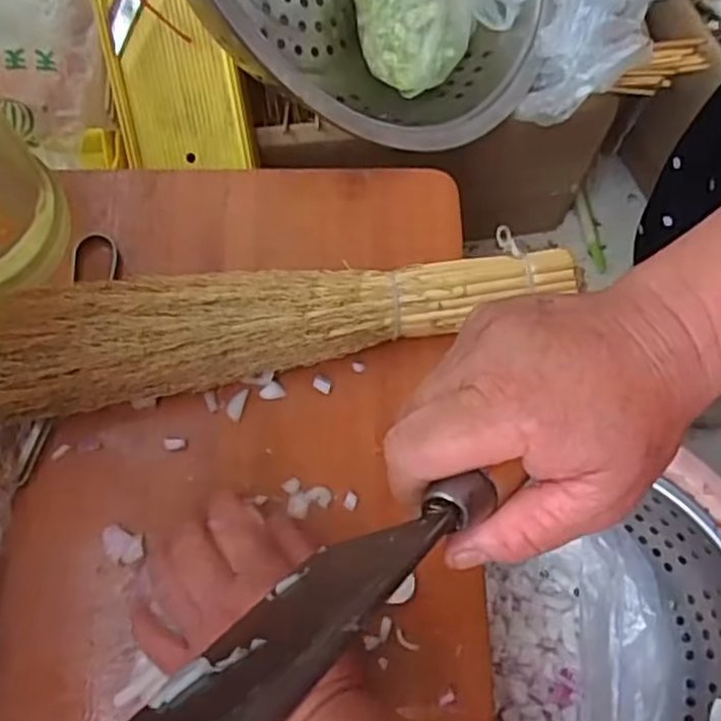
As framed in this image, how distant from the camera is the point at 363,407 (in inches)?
17.72

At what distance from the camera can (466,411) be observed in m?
0.242

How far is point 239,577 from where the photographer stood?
0.361 meters

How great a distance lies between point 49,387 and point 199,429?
8.9 cm

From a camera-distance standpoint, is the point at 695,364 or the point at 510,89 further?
the point at 510,89

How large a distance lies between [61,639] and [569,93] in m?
0.484

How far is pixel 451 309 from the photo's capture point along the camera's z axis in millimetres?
435

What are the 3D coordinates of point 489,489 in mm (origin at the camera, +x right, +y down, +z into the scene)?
(45, 45, 253)

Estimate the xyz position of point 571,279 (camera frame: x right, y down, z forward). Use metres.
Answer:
(0.127, -0.049, 0.442)

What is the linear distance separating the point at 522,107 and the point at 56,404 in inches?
15.66

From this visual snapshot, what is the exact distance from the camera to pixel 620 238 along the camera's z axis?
81.8 cm

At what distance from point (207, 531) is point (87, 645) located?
0.106m

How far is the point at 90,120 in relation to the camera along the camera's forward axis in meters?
0.561

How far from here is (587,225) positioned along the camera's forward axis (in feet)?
2.537

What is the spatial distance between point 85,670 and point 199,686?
21.8 centimetres

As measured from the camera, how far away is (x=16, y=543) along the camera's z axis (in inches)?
16.35

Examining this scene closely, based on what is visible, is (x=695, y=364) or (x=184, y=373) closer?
(x=695, y=364)

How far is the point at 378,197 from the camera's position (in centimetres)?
49.7

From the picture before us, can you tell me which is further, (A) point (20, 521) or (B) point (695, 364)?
(A) point (20, 521)

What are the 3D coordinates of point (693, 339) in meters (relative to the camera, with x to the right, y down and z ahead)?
(0.117, -0.007, 0.257)

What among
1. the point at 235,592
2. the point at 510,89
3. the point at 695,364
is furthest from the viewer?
the point at 510,89

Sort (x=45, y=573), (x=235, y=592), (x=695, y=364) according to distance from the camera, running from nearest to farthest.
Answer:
1. (x=695, y=364)
2. (x=235, y=592)
3. (x=45, y=573)

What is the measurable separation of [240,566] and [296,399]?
118mm
